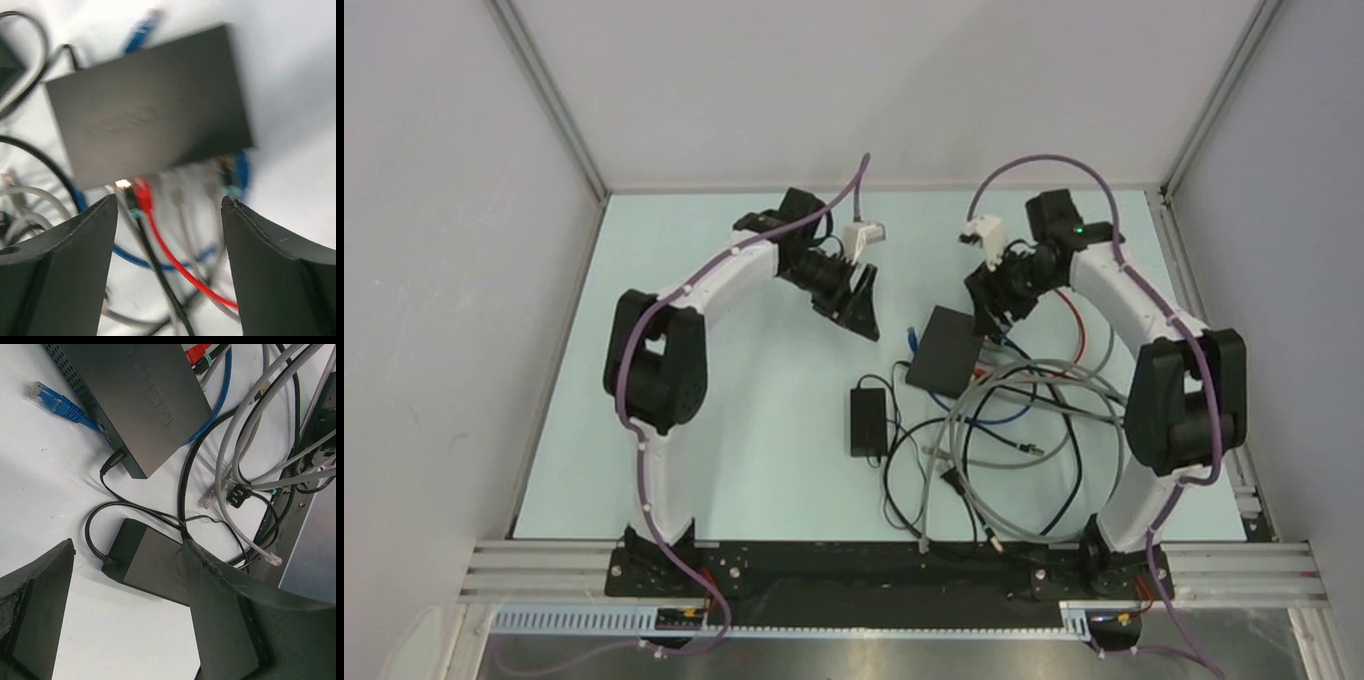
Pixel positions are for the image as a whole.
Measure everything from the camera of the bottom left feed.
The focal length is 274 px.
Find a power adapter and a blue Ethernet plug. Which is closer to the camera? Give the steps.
Power adapter: at (148, 564), depth ≈ 25.0 cm
Blue Ethernet plug: at (54, 401), depth ≈ 20.1 cm
Comparison: 20.1 < 25.0
Answer: blue Ethernet plug
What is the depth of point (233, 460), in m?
0.340
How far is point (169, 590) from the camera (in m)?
0.271
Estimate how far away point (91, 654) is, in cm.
27.6
